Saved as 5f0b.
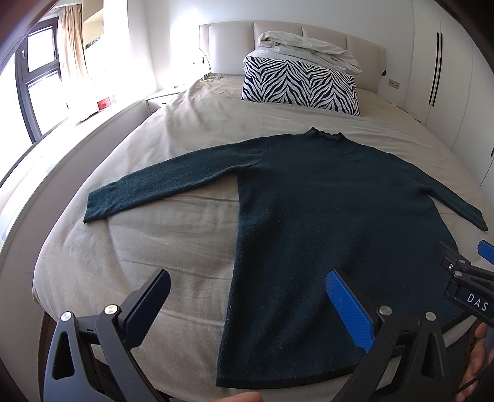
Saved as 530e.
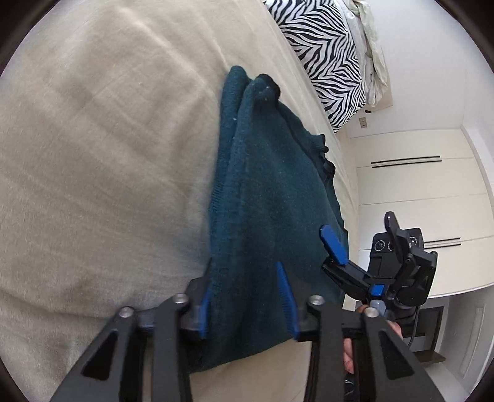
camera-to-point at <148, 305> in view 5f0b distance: 7.7cm
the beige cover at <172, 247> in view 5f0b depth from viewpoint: 25.5cm
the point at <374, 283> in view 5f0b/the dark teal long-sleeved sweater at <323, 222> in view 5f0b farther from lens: the dark teal long-sleeved sweater at <323, 222> in view 5f0b
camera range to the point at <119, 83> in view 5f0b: 139.3cm
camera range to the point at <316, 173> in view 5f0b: 35.9cm
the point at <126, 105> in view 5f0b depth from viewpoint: 121.0cm
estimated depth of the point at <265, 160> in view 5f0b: 39.0cm
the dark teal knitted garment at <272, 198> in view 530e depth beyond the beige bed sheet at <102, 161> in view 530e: 9.0cm
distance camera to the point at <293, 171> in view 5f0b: 36.2cm
